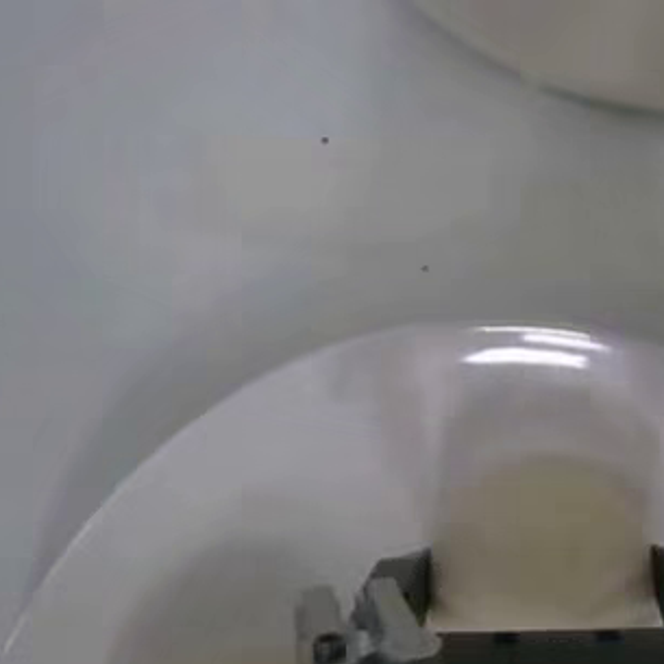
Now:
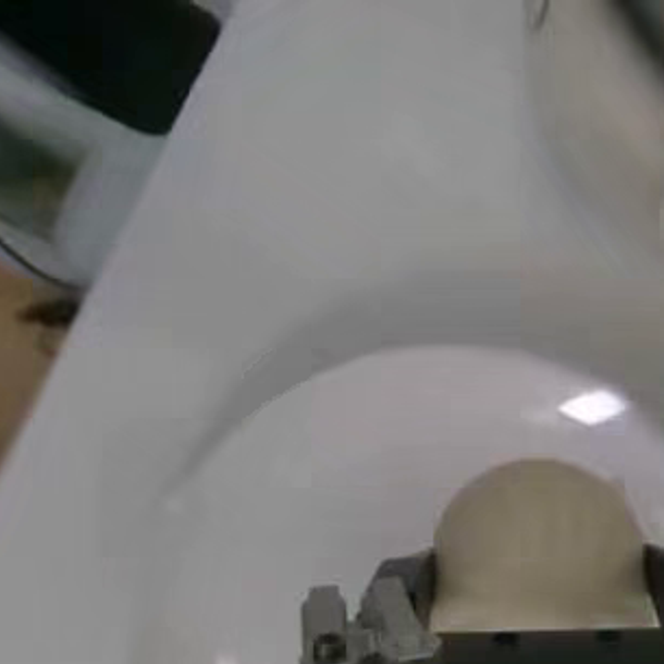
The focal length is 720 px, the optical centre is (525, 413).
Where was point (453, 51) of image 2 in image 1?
out of view
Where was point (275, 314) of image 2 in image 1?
[83, 385]
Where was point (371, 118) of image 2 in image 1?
[135, 67]
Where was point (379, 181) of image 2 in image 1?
[175, 148]
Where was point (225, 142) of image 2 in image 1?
out of view
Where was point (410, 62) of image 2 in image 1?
out of view
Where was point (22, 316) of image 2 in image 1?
out of view
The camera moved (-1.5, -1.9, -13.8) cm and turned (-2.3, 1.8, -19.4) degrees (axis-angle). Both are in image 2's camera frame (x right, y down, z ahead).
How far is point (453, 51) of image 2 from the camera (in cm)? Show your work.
Match in image 1: out of view, so can't triangulate
Depth ~ 39.6 cm
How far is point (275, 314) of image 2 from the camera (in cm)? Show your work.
Match in image 1: (83, 385)
Lens distortion: small
Corrected for the turn = (83, 385) rotated by (2.3, -1.8, 19.4) degrees = (89, 203)
Parallax in x = 89 - 275 = -186 px
Pixels from centre = 89 - 525 = -436 px
Depth = (focal length * move right - pixels from centre * move ahead) / parallax = (720 * (-1.5) - (-436) * (-13.8)) / (-186) = (-1080 - 6016.8) / (-186) = -7096.8 / (-186) = 38.2 cm
